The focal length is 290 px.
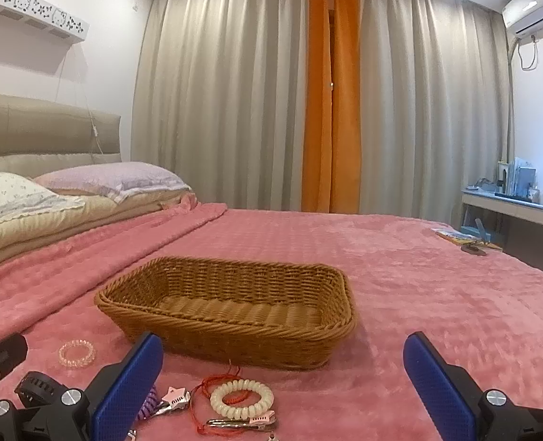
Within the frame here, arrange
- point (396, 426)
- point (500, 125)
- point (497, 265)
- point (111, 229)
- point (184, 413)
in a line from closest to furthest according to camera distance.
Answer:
point (396, 426) < point (184, 413) < point (497, 265) < point (111, 229) < point (500, 125)

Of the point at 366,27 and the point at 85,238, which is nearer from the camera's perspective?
the point at 85,238

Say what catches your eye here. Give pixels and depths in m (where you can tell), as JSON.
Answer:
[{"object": "bed", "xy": [453, 289], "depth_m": 0.462}, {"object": "basket", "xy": [225, 313]}]

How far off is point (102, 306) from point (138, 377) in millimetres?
232

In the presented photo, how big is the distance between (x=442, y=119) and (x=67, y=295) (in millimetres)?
2386

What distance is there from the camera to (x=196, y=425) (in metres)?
0.18

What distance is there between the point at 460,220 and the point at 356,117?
112.4 centimetres

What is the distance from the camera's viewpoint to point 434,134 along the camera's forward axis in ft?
6.29

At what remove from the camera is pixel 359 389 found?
228 mm

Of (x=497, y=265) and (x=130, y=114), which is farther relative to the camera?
(x=130, y=114)

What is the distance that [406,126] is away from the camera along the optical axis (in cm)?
192.8

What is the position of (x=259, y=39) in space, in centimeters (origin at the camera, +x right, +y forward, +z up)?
(-10.4, 191.7, 137.7)

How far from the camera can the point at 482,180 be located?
1790 mm

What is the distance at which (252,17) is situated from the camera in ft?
6.28

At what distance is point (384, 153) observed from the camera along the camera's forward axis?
6.463 feet

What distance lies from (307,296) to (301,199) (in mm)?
1716

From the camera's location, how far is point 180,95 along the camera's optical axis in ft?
6.83

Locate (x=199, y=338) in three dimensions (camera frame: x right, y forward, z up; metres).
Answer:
(-0.071, 0.262, -0.113)
